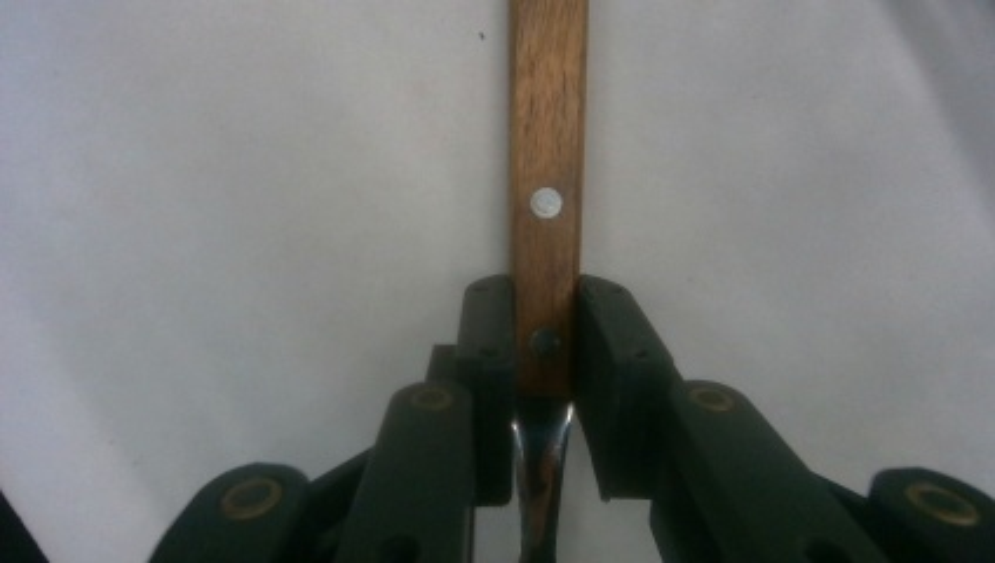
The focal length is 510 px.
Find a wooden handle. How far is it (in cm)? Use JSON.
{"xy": [547, 338], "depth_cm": 8.7}
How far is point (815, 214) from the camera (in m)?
0.110
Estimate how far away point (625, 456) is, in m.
0.071
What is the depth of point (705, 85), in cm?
10.9
